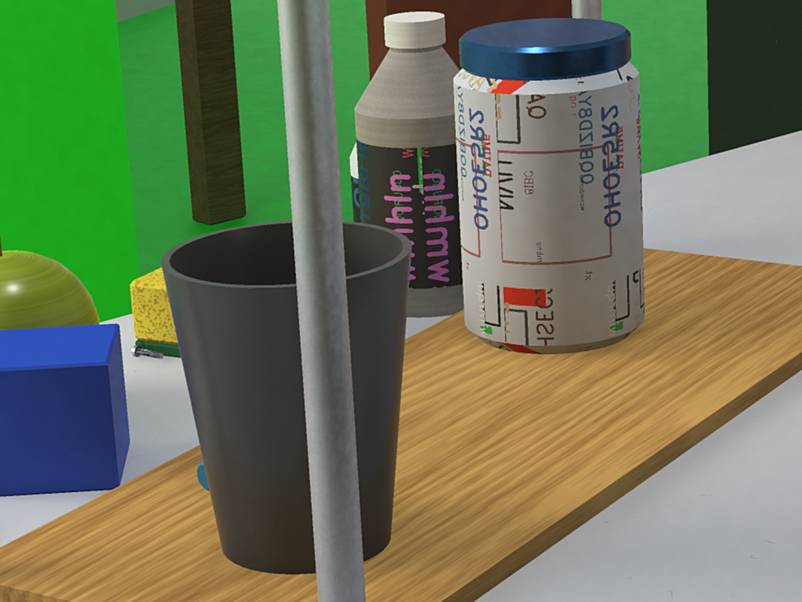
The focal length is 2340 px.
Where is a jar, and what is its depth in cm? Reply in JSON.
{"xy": [550, 184], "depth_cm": 104.7}
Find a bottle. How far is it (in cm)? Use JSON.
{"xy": [414, 158], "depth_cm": 114.8}
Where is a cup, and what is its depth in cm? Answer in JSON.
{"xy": [266, 386], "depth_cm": 81.7}
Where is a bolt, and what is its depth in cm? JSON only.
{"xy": [139, 352], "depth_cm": 113.1}
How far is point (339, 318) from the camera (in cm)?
73.0
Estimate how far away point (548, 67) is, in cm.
103.6
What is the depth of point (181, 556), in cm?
86.8
